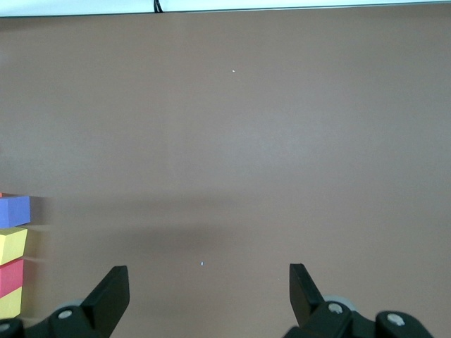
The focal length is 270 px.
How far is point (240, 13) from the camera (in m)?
0.592
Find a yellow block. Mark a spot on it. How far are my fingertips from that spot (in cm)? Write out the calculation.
Where the fingertips would meet: pixel (209, 269), depth ≈ 16.4 cm
Yellow block: pixel (13, 237), depth ≈ 57.3 cm
Forward = object depth − fingertip depth = 57.3 − 16.4 = 40.9 cm
Right of the fingertips ≈ -44.4 cm
Down from the fingertips ≈ 8.4 cm
Total distance = √(forward² + right² + down²) = √(40.9² + (-44.4)² + 8.4²) = 60.9 cm
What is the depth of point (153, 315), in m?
0.607
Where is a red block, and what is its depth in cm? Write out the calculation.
Location: (11, 271)
Edges: (11, 261), (11, 291)
Size in pixels = 291 − 261 = 30 px
Physical size ≈ 6.6 cm
Distance = focal length × physical size ÷ size in pixels = 270 × 6.6 ÷ 30 = 59.4 cm
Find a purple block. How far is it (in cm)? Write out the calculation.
Location: (15, 207)
Edges: (15, 196), (15, 225)
Size in pixels = 225 − 196 = 29 px
Physical size ≈ 6.1 cm
Distance = focal length × physical size ÷ size in pixels = 270 × 6.1 ÷ 29 = 56.8 cm
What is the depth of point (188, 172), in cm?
60.0
